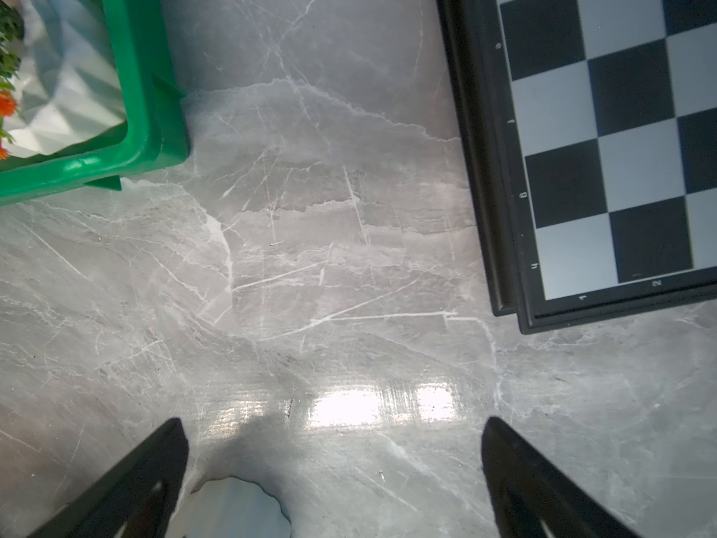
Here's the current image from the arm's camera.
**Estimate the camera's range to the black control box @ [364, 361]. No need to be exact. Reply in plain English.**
I can't tell, because I don't see any black control box.

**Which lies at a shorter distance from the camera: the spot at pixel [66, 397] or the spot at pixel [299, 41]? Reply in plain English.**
Looking at the spot at pixel [66, 397] and the spot at pixel [299, 41], the camera sits closer to the spot at pixel [299, 41].

